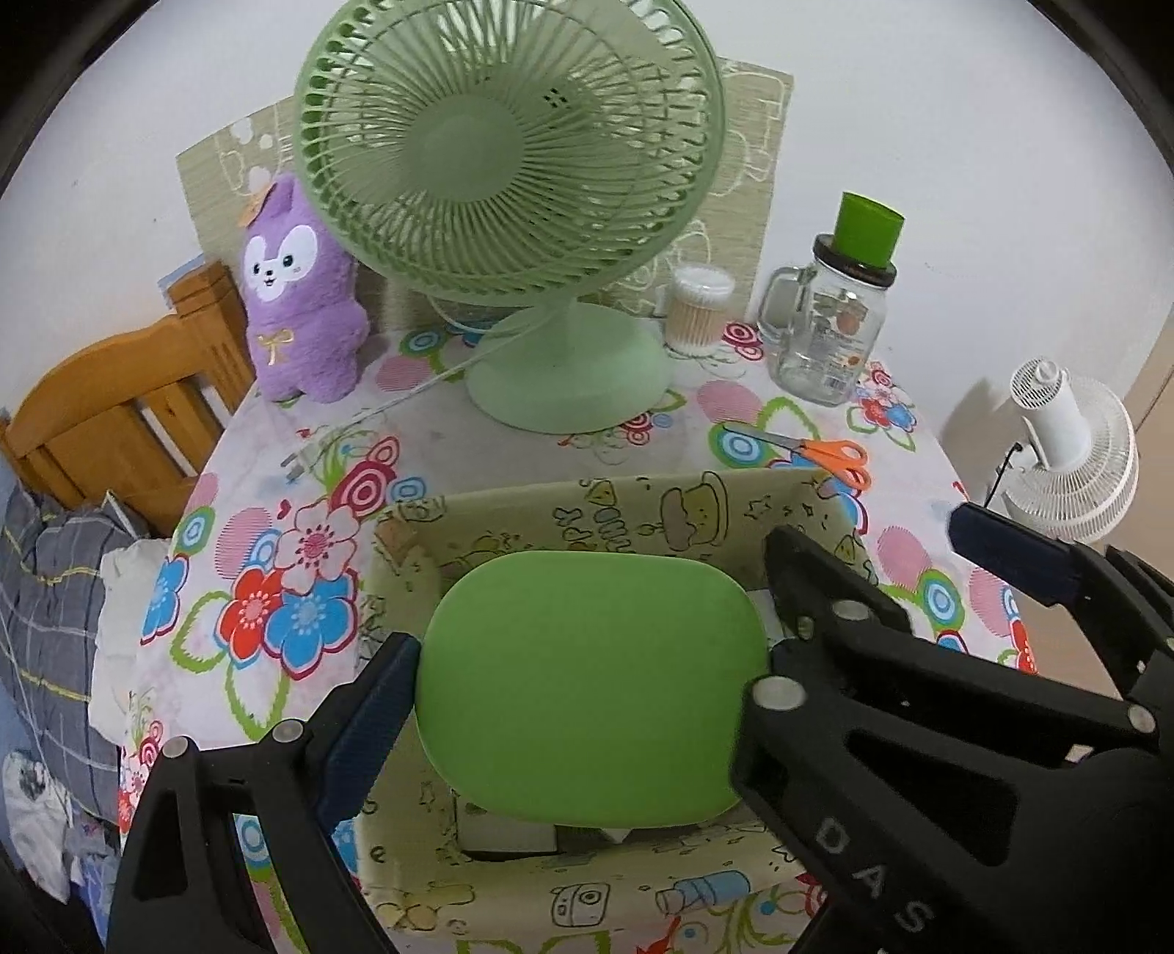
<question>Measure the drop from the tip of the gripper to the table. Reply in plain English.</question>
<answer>The fingertips are 4.4 inches off the table.</answer>
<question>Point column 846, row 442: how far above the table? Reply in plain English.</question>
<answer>Relative to the table, the height of point column 846, row 442 is 0.0 inches.</answer>
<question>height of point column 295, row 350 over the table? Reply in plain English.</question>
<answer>Point column 295, row 350 is 2.4 inches above the table.</answer>
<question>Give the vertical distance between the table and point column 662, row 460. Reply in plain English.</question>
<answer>Relative to the table, the height of point column 662, row 460 is 0.0 inches.</answer>
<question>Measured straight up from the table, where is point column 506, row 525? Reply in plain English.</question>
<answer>Measured up from the table, point column 506, row 525 is at 3.4 inches.</answer>
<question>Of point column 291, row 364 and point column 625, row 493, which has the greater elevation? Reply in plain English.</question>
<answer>The one that's higher is point column 625, row 493.</answer>
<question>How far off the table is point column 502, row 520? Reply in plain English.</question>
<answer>Measured up from the table, point column 502, row 520 is at 3.5 inches.</answer>
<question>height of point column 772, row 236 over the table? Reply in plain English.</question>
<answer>Point column 772, row 236 is 4.1 inches above the table.</answer>
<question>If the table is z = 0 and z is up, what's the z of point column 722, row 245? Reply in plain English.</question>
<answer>Measured up from the table, point column 722, row 245 is at 3.3 inches.</answer>
